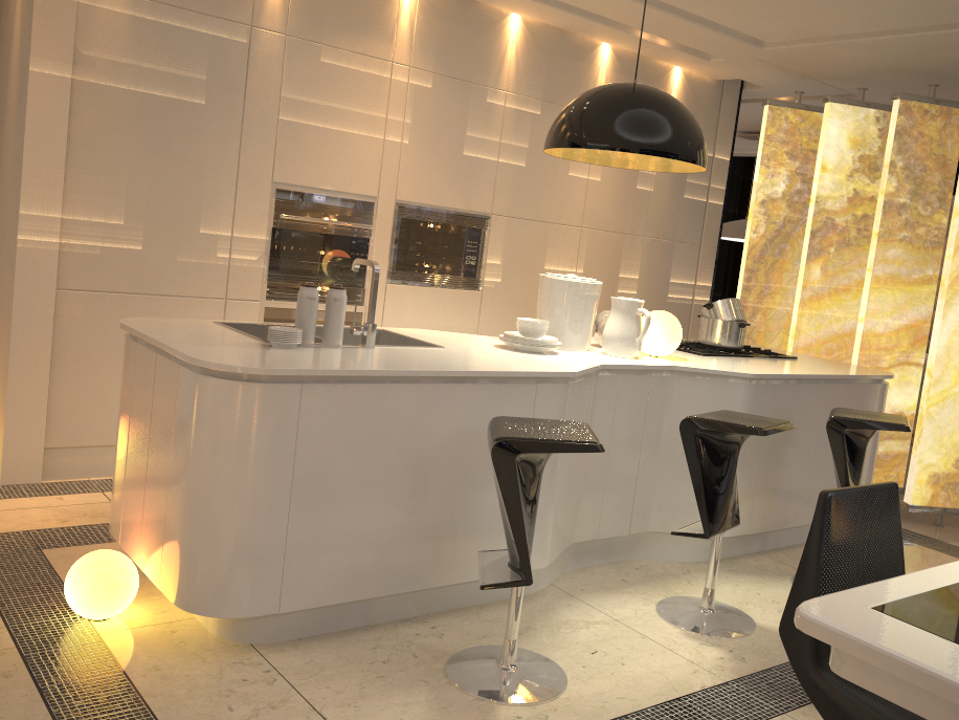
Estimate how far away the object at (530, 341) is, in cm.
389.2
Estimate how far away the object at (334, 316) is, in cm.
322.1
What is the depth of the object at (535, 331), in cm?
388.7
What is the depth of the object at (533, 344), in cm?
389.3
